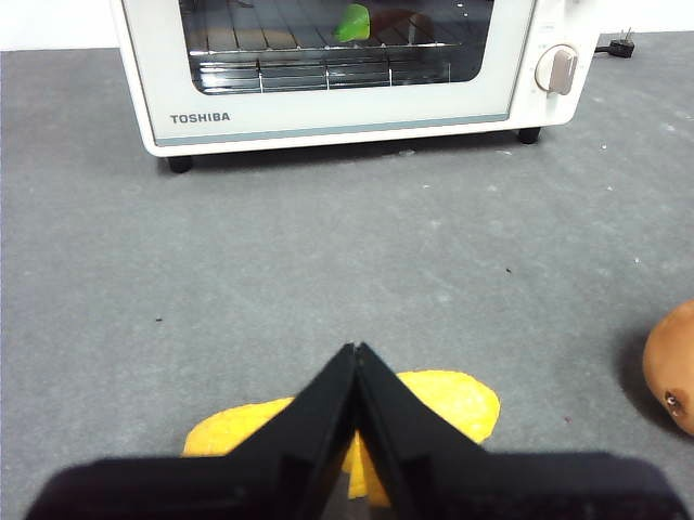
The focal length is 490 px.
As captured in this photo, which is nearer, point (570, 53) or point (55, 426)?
point (55, 426)

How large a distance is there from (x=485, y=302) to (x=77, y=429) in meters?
0.23

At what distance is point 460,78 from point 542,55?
2.63 inches

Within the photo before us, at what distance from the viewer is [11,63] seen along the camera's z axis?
0.60 m

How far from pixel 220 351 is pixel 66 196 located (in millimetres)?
206

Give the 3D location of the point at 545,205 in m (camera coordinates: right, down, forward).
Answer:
(0.150, -0.044, 0.388)

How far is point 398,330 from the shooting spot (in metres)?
0.28

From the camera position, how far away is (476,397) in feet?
0.68

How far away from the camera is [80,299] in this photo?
0.29 metres

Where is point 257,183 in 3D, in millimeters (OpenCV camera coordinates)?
(-79, -63, 399)

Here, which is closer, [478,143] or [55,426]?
[55,426]

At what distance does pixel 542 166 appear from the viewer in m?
0.44

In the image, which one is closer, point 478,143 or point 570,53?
point 570,53

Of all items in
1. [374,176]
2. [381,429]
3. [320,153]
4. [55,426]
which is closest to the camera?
[381,429]

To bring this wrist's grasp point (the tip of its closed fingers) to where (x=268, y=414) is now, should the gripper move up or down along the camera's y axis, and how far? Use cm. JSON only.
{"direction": "down", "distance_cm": 3.1}

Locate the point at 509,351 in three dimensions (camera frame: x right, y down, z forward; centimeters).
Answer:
(8.5, 5.0, 27.2)

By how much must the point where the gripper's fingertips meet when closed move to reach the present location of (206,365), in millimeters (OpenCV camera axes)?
(-78, 25, 133)

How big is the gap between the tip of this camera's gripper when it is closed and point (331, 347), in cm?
14.8

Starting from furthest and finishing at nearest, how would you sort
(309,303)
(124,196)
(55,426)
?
(124,196)
(309,303)
(55,426)

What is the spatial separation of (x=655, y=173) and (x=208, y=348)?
1.323 feet

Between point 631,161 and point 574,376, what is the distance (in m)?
0.28

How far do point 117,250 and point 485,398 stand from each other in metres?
0.25

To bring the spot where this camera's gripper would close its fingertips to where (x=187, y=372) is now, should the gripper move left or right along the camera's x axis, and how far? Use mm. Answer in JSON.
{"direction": "left", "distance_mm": 87}

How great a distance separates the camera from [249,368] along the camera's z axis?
0.26 metres

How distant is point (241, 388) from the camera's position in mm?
247

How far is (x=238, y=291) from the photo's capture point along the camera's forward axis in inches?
11.82

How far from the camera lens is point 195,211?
0.36 meters
